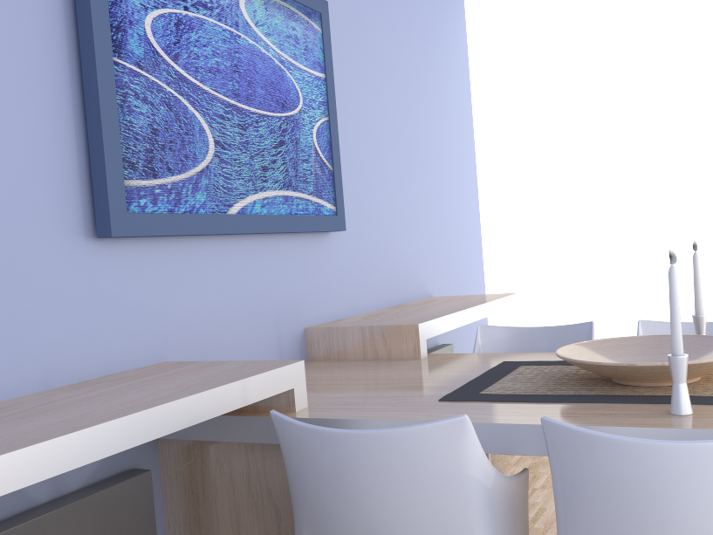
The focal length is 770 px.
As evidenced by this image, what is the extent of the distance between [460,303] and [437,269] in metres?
0.68

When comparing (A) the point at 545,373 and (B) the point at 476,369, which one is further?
(B) the point at 476,369

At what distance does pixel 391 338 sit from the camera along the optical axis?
273cm

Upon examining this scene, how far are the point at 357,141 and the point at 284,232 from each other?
0.83 m

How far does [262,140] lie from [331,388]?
34.8 inches

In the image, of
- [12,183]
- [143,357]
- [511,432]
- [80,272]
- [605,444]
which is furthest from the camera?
[143,357]

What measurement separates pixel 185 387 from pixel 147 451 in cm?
51

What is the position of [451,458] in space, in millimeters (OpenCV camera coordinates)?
(178, 357, 1437)

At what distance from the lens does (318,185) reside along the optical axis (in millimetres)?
2910

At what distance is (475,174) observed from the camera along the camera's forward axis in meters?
4.78

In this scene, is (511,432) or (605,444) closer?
(605,444)

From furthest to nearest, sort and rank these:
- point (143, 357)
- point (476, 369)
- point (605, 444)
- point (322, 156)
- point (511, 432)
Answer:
point (322, 156) > point (476, 369) > point (143, 357) > point (511, 432) > point (605, 444)

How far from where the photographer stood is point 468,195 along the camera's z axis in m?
4.64

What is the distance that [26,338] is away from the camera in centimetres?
181

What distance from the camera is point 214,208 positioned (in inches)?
92.3

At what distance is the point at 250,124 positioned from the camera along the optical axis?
2540mm

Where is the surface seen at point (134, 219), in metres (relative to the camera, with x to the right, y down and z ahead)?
(-0.58, -0.12, 2.04)

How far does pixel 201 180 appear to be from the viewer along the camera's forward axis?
7.53 ft

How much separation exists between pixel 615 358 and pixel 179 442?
1223 mm

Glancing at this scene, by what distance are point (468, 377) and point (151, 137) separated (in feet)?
3.65

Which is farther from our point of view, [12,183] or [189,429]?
[189,429]

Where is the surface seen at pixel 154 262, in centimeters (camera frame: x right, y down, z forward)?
(-57, -1, 220)

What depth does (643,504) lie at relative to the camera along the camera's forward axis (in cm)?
125
